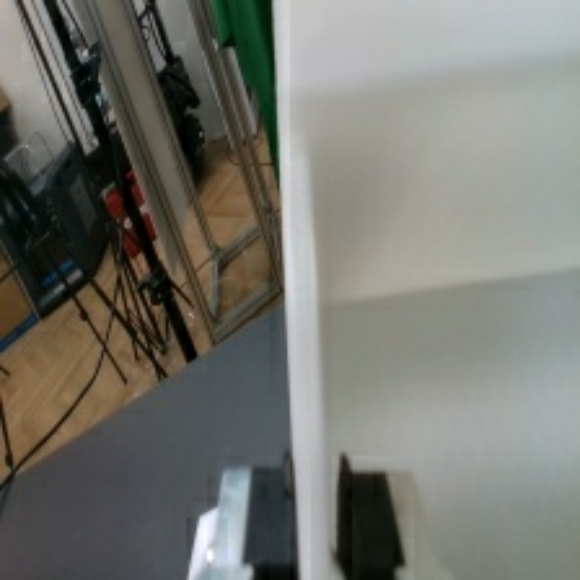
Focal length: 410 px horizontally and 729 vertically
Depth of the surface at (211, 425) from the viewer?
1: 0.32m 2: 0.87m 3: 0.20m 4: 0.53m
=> 1
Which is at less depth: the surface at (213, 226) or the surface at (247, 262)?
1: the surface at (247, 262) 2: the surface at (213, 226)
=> 1
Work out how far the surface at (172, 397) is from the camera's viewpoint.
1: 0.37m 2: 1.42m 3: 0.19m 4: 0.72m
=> 1
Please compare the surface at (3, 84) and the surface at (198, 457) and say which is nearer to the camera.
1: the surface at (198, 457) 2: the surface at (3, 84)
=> 1
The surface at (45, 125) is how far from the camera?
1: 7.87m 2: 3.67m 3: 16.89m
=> 2
